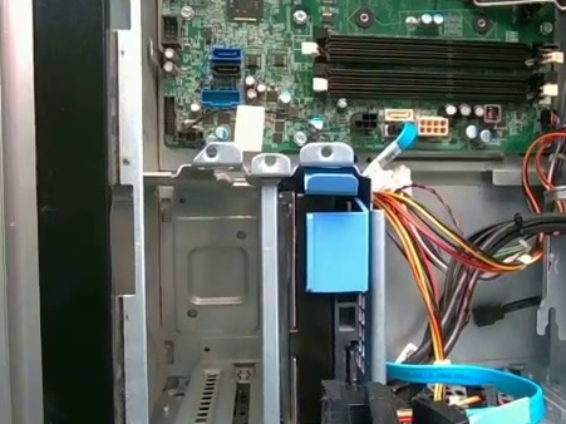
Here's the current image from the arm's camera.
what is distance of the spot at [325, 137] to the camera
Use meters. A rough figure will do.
0.30m.

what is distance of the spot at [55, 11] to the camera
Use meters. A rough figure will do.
0.14m.

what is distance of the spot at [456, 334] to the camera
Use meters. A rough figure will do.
0.25m.

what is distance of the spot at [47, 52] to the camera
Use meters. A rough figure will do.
0.14m.

